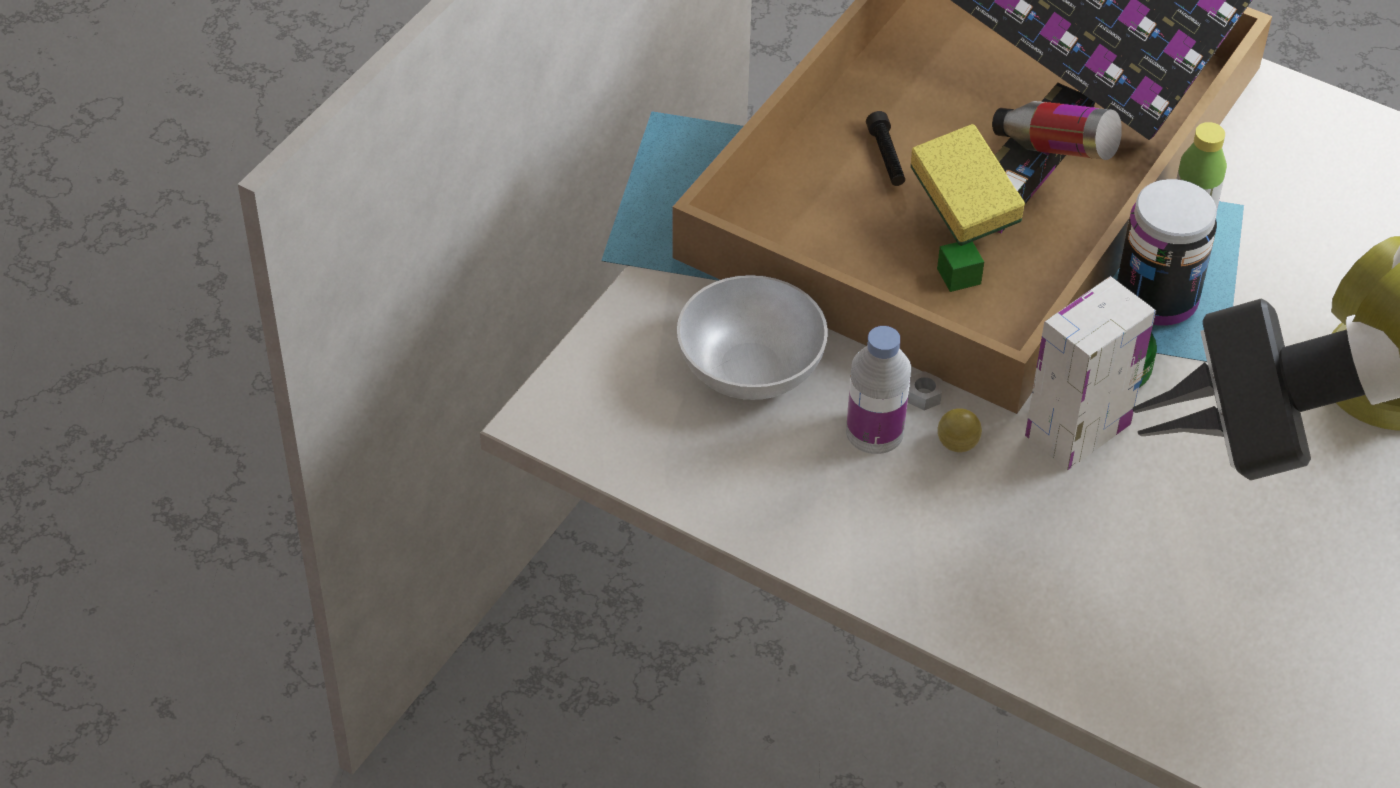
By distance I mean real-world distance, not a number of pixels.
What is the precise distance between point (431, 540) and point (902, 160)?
30.51 inches

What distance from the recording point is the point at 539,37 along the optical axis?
2781 mm

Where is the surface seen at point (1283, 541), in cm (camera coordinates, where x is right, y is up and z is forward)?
(55.2, -14.0, 240.8)

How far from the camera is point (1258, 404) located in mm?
2202

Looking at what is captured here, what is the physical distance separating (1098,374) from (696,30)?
3.154 ft

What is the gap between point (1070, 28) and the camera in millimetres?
2704

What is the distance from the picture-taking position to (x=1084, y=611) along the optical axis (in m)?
2.351

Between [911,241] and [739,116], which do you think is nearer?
[911,241]

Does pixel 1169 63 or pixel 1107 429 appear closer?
pixel 1107 429

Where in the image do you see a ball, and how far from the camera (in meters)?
(959, 430), 2.443 meters

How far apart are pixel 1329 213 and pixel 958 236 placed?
0.418 meters

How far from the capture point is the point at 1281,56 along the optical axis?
4.066 metres

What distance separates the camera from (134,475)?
3.476 meters

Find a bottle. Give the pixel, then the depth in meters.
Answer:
[878,393], 2.404 meters

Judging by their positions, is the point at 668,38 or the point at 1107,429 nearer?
the point at 1107,429

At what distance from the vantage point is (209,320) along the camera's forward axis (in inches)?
144.29

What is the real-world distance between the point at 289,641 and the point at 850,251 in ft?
3.477

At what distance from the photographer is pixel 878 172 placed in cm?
272.2

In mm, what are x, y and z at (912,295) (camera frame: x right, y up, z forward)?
(218, 101, 2605)
